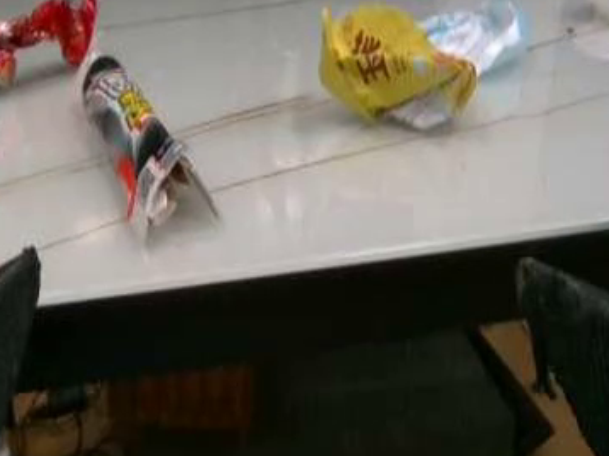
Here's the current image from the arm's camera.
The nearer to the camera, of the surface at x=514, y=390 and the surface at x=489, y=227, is the surface at x=489, y=227.
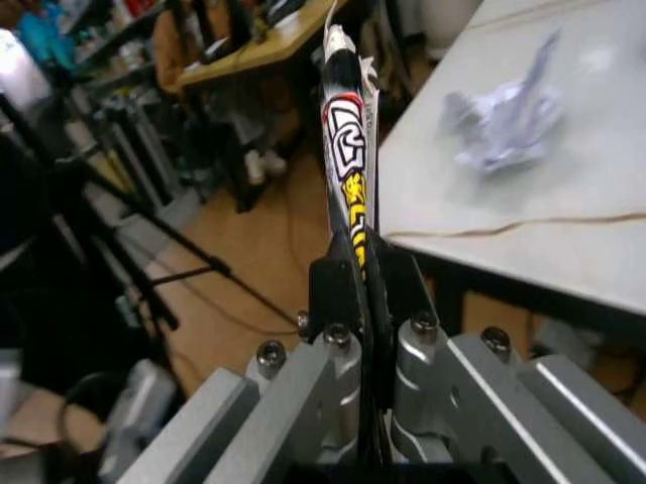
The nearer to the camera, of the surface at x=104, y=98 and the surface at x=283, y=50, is the surface at x=283, y=50.
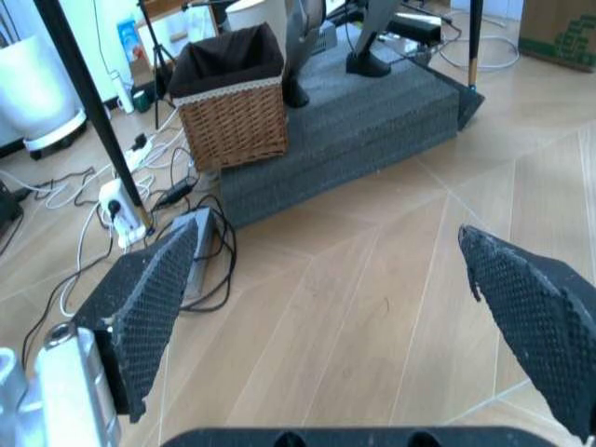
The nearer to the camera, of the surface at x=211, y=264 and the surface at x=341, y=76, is the surface at x=211, y=264.
